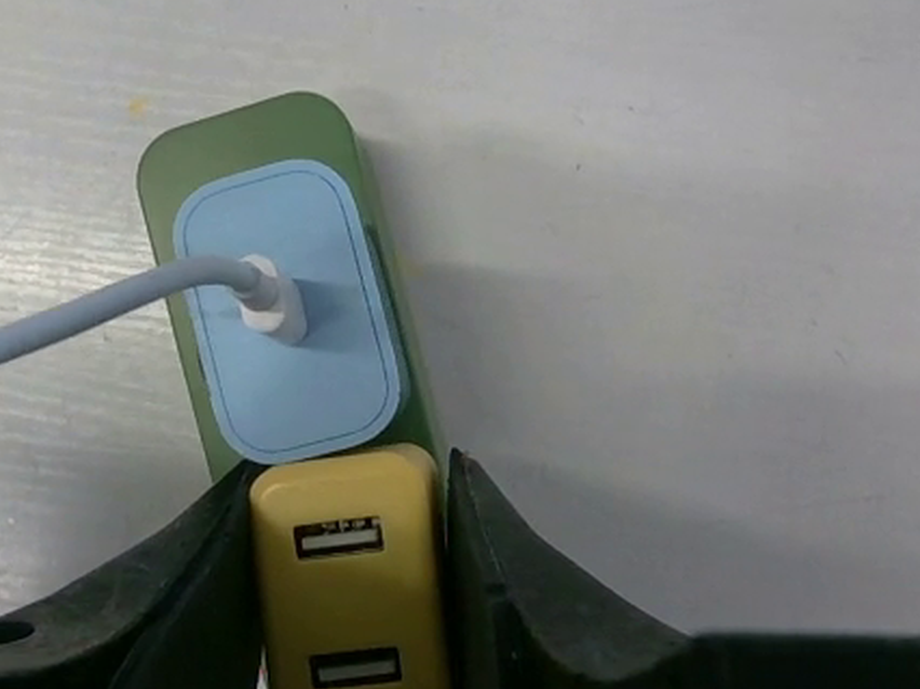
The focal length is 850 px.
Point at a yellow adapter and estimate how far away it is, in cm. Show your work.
Location: (344, 525)
Edges: (262, 604), (437, 591)
Size in pixels = √((437 - 262)² + (604 - 591)²) = 175 px
Real size ≈ 2.4 cm
Depth = focal length × real size / size in pixels = 850 × 2.4 / 175 = 11.7 cm
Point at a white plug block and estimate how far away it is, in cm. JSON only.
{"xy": [281, 320], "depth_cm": 11.5}
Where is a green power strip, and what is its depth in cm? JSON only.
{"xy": [296, 126], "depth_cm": 14.9}
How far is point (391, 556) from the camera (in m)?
0.117
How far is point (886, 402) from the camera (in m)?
0.170
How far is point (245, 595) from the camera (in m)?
0.117
